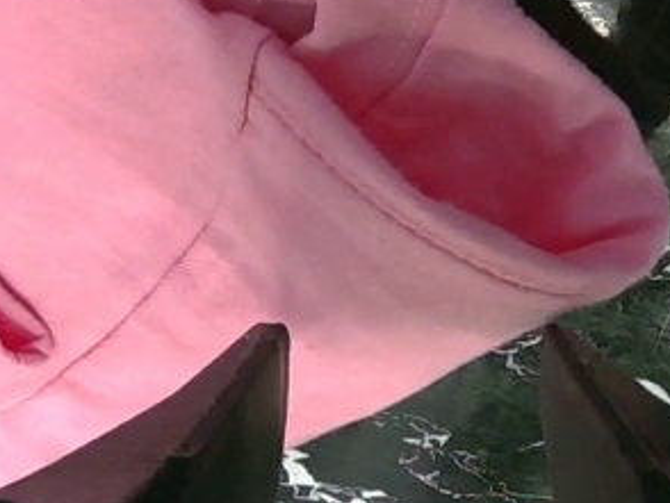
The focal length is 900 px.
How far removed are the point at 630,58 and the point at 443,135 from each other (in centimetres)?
3.0

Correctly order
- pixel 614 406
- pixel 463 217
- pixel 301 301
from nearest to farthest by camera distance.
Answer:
pixel 614 406
pixel 463 217
pixel 301 301

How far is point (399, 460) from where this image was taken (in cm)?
23.4

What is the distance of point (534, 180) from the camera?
133 millimetres

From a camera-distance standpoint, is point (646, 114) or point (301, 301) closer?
point (646, 114)

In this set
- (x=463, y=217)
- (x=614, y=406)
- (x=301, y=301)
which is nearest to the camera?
(x=614, y=406)

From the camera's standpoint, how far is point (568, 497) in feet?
0.402

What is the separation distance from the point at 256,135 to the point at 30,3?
0.040 meters

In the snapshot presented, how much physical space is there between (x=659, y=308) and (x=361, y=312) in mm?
60

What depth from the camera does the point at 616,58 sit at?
12.8 cm

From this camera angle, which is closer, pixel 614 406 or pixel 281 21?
pixel 614 406

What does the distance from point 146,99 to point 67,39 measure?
1.5 cm

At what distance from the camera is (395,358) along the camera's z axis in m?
0.153

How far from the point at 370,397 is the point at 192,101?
6.5 cm

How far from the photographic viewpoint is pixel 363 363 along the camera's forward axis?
0.519 feet

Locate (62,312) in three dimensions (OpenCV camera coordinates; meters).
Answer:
(-0.057, 0.013, 0.196)

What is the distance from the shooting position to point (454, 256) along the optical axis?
0.129 m

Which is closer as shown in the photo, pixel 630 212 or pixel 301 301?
pixel 630 212

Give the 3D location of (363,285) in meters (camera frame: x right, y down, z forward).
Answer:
(0.005, 0.005, 0.143)

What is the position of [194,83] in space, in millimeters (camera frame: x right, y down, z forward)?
(-21, -26, 138)

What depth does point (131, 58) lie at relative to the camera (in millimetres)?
142

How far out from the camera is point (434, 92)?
0.129 meters

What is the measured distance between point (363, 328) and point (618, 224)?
0.149ft
